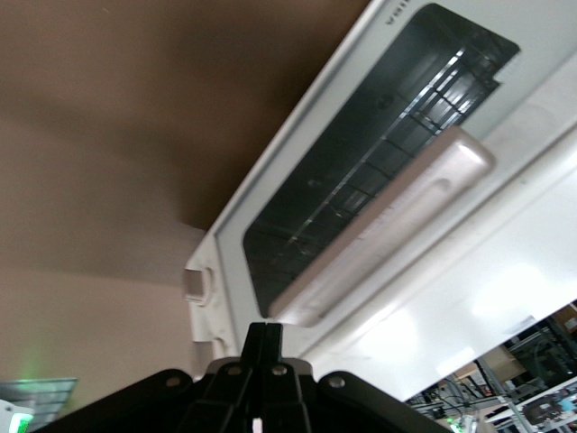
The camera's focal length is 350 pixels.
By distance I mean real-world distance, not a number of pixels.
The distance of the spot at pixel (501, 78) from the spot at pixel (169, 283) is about 40.7 centimetres.
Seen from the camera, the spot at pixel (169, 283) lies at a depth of 44.1 centimetres.
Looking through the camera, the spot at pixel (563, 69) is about 13.7 centimetres away.
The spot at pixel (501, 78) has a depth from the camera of 15.8 centimetres.
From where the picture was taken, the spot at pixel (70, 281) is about 38.4 centimetres away.
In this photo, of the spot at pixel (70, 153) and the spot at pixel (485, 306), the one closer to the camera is the spot at pixel (485, 306).
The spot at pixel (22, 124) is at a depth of 25.5 centimetres.
